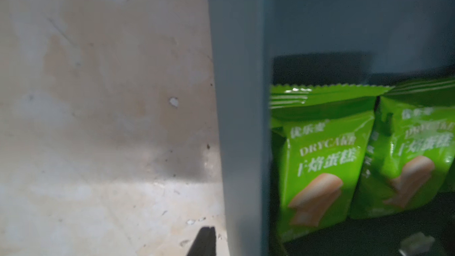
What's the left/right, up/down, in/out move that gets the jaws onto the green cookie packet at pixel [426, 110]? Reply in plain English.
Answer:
Relative to the gripper's fingertips, the green cookie packet at pixel [426, 110] is positioned 81 millimeters right, 44 millimeters up and 17 millimeters forward.
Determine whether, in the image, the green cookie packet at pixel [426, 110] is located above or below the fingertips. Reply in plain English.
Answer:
The green cookie packet at pixel [426, 110] appears above the fingertips in the image.
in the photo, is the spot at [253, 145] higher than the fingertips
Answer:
Yes.
